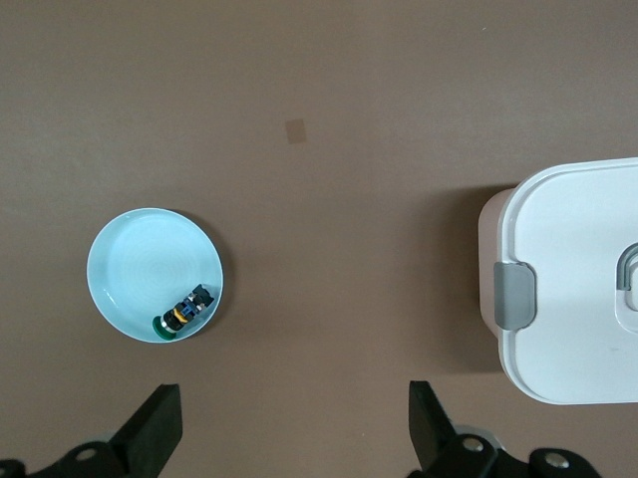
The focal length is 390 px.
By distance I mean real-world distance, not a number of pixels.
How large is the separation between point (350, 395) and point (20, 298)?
49.0 cm

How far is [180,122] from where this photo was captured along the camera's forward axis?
0.506 metres

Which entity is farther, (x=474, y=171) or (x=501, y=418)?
(x=501, y=418)

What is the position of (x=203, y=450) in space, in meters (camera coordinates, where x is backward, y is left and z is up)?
(-0.565, 0.174, -0.306)

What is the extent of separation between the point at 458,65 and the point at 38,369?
71.9 centimetres

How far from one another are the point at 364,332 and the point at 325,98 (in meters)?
0.316

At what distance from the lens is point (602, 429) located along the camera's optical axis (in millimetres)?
539

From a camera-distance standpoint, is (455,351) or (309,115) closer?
(309,115)

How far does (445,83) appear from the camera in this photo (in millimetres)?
488

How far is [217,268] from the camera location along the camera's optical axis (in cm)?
52.1

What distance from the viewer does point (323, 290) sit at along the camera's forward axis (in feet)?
1.732

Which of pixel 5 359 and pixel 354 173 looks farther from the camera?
pixel 5 359

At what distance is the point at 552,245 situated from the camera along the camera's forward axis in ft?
1.163

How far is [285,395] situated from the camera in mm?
549

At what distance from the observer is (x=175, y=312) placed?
49.8cm

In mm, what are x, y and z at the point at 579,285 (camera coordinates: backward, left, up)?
(-359, -241, -39)

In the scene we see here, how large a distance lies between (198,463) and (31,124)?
1.743 feet
